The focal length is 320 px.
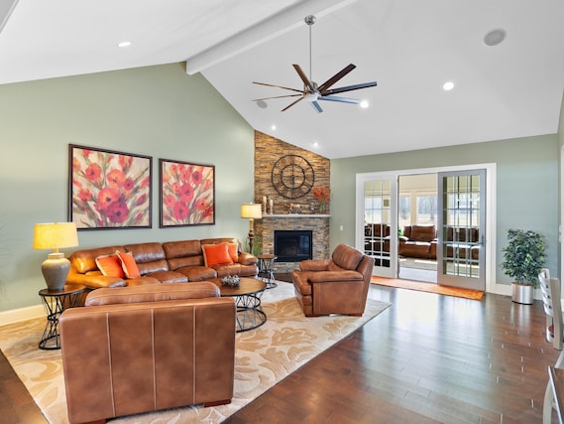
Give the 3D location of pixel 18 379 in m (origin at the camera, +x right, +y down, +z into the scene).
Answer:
(-2.25, 1.43, 2.75)

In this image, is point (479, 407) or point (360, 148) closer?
point (479, 407)

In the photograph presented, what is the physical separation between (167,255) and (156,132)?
217cm

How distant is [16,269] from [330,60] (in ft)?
17.1

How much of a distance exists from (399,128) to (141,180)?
4823mm

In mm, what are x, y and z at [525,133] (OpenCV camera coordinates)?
(4184, -1343, 5583)

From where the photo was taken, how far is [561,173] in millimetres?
4813

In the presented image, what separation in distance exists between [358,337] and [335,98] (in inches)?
113

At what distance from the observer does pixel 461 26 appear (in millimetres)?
3882

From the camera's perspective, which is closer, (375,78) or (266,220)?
(375,78)

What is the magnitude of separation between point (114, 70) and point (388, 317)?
555cm

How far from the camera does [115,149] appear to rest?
16.9 feet

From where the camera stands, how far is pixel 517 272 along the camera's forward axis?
5.27 metres

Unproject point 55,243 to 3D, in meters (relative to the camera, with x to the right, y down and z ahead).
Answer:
(-2.51, 0.35, 3.55)

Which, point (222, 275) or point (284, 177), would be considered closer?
point (222, 275)

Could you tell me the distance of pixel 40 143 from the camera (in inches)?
170

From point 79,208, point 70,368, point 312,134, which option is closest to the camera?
point 70,368

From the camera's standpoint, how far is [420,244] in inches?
383

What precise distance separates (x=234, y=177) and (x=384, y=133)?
3275 millimetres

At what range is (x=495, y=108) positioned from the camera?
16.9ft

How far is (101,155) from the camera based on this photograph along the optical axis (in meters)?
4.97

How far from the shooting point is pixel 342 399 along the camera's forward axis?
249 cm

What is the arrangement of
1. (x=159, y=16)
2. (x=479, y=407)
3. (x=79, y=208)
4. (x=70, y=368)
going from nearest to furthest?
(x=70, y=368) < (x=479, y=407) < (x=159, y=16) < (x=79, y=208)
